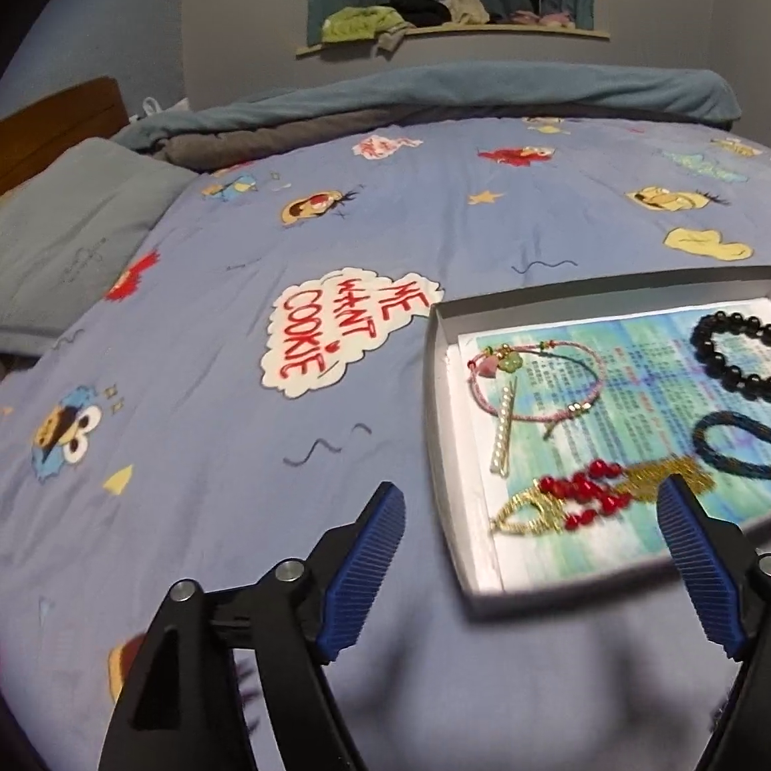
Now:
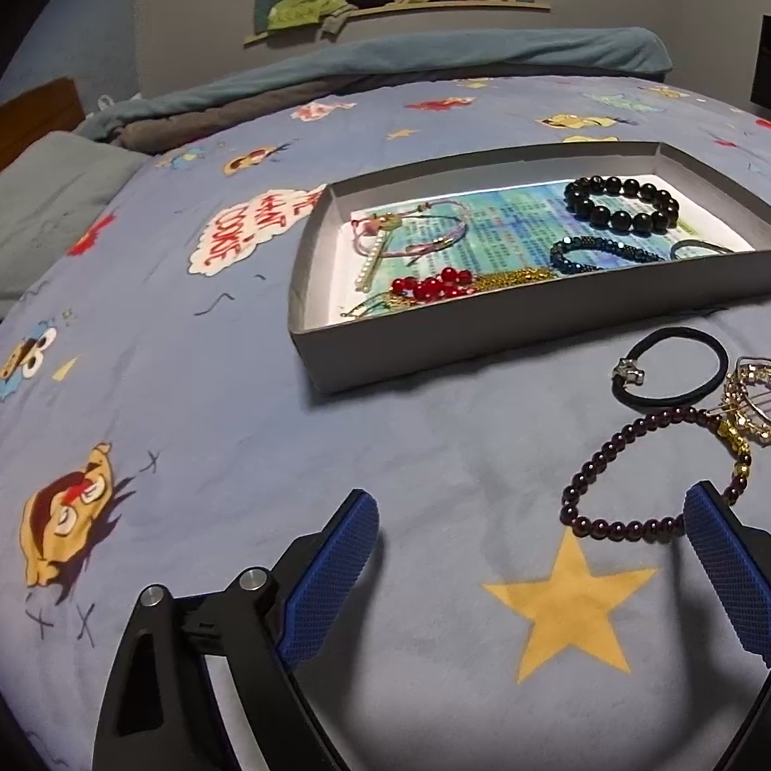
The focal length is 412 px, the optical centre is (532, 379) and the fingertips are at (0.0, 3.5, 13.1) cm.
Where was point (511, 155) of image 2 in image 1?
[635, 281]
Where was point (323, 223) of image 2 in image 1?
[434, 359]
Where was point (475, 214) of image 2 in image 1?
[603, 360]
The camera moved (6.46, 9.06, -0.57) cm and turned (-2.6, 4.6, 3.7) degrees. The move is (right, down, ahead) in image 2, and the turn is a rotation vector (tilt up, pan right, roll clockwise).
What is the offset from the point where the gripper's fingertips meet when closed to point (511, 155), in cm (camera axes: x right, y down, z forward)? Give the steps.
In image 1: (635, 281)
Lens distortion: too large to triangulate
Depth ≈ 29.4 cm
Right of the camera ≈ -1.7 cm
Down from the camera ≈ -17.9 cm
From the fingertips = (right, down, depth) - fingertips = (-1.7, -17.9, 29.4) - (0.0, 3.5, 13.1) = (-1.7, -21.4, 16.3) cm
Would closing now pinch that exact spot? no
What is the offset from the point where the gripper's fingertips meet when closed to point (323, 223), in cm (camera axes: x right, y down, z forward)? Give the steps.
In image 1: (434, 359)
Lens distortion: too large to triangulate
Depth ≈ 24.0 cm
Right of the camera ≈ -14.3 cm
Down from the camera ≈ -10.7 cm
From the fingertips = (right, down, depth) - fingertips = (-14.3, -10.7, 24.0) - (0.0, 3.5, 13.1) = (-14.3, -14.2, 10.9) cm
Would closing now pinch that exact spot? no
